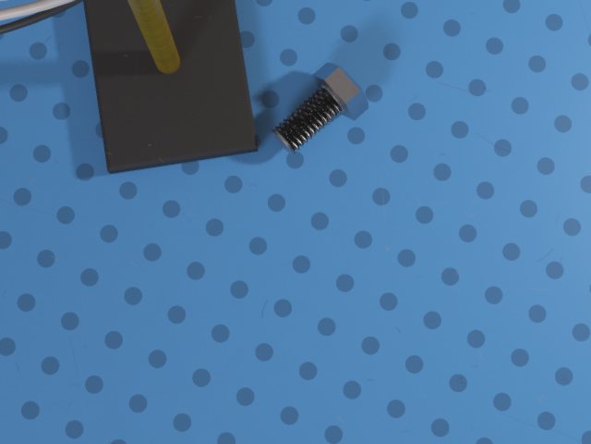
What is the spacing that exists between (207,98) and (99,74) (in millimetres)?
64

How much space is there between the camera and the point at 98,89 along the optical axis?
0.618m

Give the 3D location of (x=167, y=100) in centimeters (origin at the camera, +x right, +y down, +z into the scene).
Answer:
(-7.3, -7.0, 61.8)

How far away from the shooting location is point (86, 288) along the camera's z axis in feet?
2.039

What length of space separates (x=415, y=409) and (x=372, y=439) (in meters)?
0.030

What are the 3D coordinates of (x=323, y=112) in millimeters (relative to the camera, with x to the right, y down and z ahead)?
(16, -62, 613)

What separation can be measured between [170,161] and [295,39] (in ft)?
0.344

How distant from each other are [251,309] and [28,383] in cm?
13.4

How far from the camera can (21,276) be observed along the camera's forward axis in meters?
0.621

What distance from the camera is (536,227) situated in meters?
0.630

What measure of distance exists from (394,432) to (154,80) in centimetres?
24.4

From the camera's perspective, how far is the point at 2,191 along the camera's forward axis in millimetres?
626

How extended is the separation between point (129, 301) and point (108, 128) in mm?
100

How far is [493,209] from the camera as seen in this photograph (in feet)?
2.070

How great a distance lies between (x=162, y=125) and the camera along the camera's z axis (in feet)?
2.023

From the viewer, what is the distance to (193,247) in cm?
62.5

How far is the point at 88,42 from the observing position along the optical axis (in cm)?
63.6

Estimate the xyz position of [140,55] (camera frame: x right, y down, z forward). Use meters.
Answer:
(-0.089, -0.096, 0.621)
